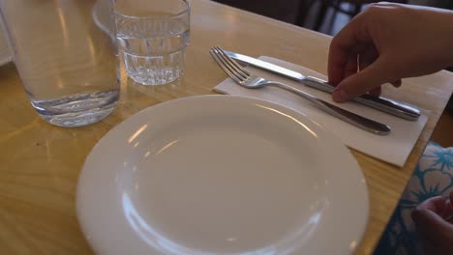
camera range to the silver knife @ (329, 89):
59 cm
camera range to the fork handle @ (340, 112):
55 cm
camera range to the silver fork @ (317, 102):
56 cm
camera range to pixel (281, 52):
66 cm
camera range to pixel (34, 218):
45 cm
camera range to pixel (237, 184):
46 cm
